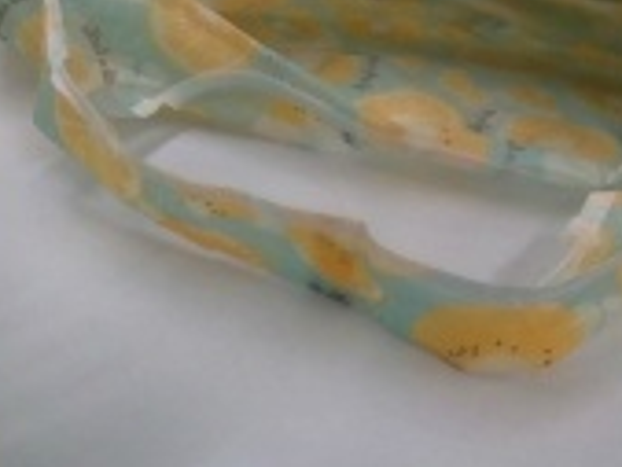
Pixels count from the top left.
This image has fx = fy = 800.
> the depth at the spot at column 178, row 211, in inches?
9
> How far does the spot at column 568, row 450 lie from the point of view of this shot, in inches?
8
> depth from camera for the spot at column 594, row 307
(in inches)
9
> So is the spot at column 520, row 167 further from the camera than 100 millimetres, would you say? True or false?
true
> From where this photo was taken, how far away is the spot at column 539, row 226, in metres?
0.28
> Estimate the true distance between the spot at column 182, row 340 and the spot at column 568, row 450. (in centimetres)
10
